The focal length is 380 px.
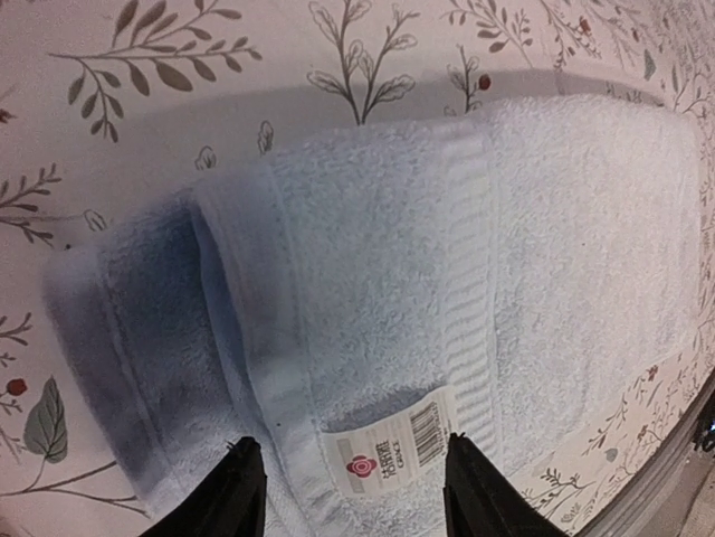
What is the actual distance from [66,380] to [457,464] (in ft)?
0.379

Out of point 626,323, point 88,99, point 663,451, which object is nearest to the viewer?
point 88,99

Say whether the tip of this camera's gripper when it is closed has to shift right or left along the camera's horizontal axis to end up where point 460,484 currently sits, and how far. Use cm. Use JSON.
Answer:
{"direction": "right", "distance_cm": 2.5}

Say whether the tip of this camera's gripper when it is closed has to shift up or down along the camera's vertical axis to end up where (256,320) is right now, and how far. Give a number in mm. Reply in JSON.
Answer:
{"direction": "up", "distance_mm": 37}

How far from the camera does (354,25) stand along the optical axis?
0.114m

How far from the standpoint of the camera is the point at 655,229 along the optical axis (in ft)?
0.598

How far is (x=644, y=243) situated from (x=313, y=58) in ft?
0.659

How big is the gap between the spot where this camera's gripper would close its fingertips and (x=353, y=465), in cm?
2.5

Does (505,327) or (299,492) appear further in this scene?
(505,327)

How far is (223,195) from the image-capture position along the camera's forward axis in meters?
0.084

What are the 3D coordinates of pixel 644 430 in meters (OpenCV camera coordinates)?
(0.253, 0.146, 0.244)

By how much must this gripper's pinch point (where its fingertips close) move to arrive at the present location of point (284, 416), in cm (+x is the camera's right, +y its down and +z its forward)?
(-2.2, -0.5, 1.6)

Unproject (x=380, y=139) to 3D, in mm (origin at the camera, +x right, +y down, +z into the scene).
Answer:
(7, -32, 95)

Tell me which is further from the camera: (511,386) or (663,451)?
(663,451)

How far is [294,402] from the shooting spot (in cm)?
11.0

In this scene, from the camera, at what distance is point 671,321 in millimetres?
210

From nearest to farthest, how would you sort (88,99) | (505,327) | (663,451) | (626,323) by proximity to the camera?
(88,99) < (505,327) < (626,323) < (663,451)

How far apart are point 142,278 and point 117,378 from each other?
0.100 feet

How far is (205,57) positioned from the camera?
0.320ft

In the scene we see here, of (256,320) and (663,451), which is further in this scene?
(663,451)

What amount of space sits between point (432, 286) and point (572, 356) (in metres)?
0.098

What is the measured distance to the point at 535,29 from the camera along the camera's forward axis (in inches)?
5.74

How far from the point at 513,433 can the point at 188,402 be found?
0.457 feet

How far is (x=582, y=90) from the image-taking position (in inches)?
6.35

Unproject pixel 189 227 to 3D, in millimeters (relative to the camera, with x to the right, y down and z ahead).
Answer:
(-43, -9, 92)

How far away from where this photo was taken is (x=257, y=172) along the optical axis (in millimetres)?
86

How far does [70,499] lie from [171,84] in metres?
0.145
